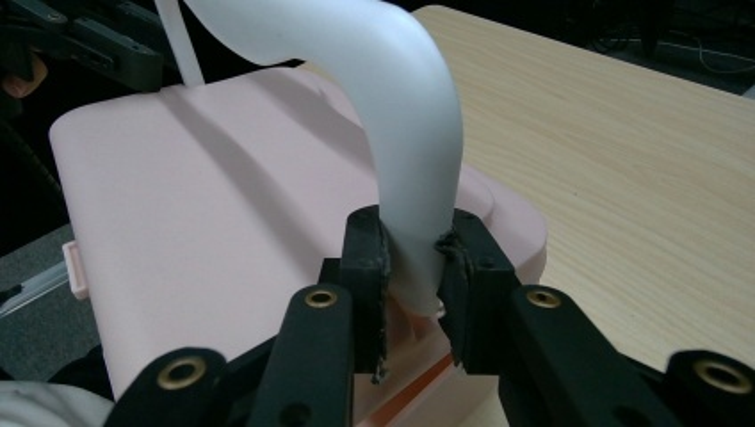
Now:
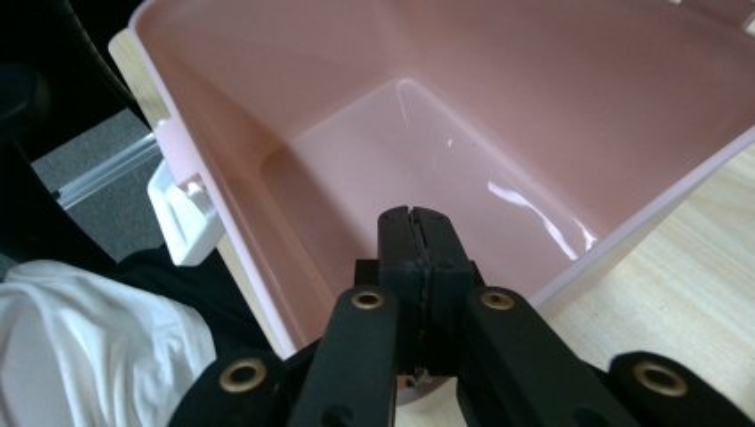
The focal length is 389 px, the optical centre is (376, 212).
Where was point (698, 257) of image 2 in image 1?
hidden
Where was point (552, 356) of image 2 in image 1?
on the gripper
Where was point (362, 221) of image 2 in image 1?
hidden
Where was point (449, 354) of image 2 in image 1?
on the gripper
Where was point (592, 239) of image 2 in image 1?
hidden
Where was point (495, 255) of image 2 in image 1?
hidden
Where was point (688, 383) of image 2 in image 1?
on the gripper
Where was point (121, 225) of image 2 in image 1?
[82, 321]
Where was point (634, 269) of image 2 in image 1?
hidden
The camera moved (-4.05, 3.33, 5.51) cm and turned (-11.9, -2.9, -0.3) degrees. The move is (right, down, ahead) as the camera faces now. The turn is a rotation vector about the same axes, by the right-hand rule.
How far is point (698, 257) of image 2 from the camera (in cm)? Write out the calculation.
Match in image 1: hidden, so can't triangulate
Depth by eye ≈ 20.6 cm
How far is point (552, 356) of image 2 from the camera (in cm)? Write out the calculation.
Match in image 1: it moves with the camera, so can't triangulate
Depth by eye ≈ 5.7 cm
